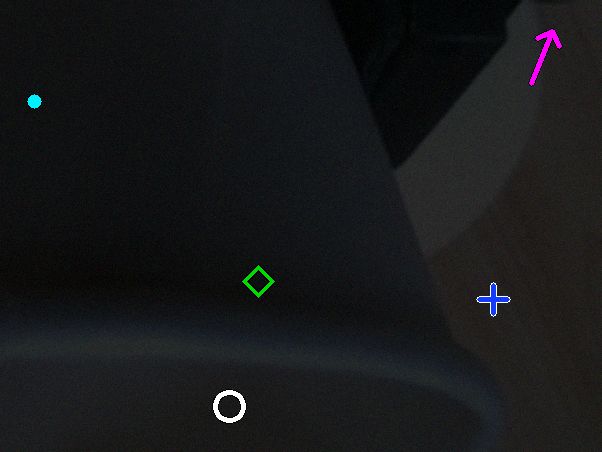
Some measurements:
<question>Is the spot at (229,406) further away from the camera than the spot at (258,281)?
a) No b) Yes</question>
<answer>b</answer>
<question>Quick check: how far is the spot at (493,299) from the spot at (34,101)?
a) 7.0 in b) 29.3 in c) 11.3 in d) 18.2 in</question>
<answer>a</answer>
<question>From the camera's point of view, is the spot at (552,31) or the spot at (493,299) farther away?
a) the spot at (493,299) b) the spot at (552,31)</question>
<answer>a</answer>
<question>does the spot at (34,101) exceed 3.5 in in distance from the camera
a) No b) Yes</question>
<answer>a</answer>
